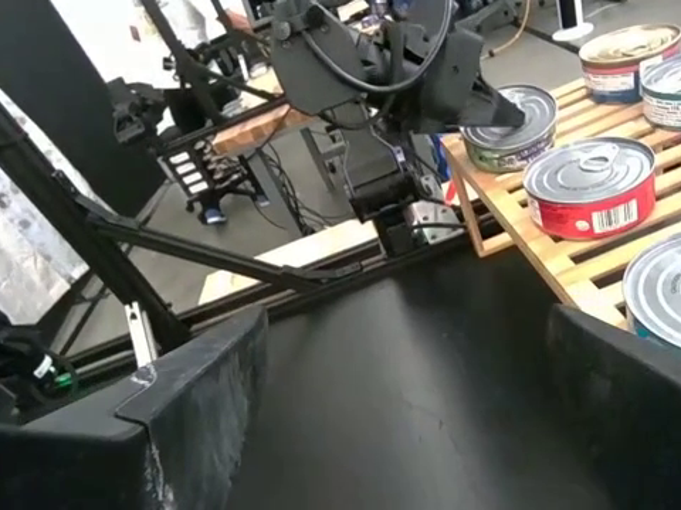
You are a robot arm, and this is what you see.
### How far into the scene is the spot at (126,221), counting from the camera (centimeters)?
60.0cm

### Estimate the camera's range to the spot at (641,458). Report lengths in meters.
0.072m

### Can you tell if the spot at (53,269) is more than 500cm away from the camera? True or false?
False

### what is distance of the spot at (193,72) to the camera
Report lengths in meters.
1.759m

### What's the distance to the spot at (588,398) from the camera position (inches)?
3.4in

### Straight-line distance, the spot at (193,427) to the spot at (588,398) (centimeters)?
7.2cm

